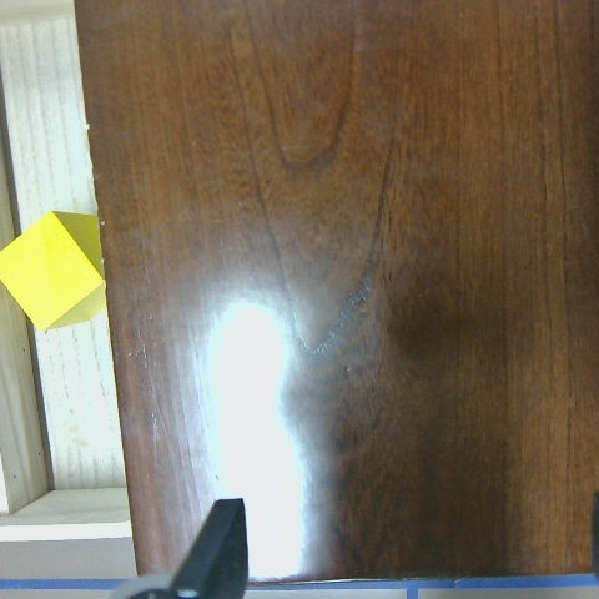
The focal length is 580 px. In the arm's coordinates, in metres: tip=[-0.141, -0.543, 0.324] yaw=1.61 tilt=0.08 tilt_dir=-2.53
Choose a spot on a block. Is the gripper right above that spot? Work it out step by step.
Block: at (49, 268)
Going straight down, the gripper lands at: (409, 408)
Offset right in the image ~ -0.200 m
Offset up in the image ~ 0.073 m
Image right, in the arm's axes = (cos(yaw), sin(yaw)) = (cos(1.61), sin(1.61)) = (-0.039, 0.999)
Image up, in the arm's axes = (-sin(yaw), cos(yaw)) = (-0.999, -0.039)
Move = offset right * image right + offset up * image up = -0.200 * (-0.039, 0.999) + 0.073 * (-0.999, -0.039) = (-0.065, -0.203) m
Target = tip + move = (-0.141, -0.543) + (-0.065, -0.203) = (-0.206, -0.746) m
Length of the move = sqrt((-0.065)**2 + (-0.203)**2) = 0.213 m
Lined up (within 0.02 m)? 0.213 >= 0.02, so no
